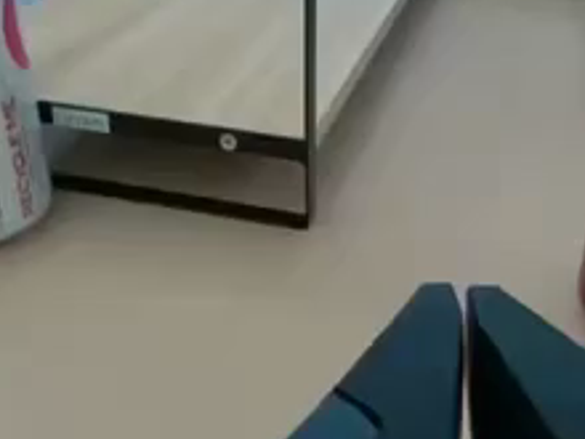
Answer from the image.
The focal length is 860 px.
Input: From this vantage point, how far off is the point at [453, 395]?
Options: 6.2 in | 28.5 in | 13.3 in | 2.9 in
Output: 2.9 in
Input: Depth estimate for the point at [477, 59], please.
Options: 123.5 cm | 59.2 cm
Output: 59.2 cm
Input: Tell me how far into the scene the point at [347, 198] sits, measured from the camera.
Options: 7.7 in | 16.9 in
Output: 16.9 in
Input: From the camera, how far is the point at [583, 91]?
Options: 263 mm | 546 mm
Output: 546 mm
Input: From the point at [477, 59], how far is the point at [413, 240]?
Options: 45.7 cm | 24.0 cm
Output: 24.0 cm
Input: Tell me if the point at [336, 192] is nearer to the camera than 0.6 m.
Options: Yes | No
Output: Yes
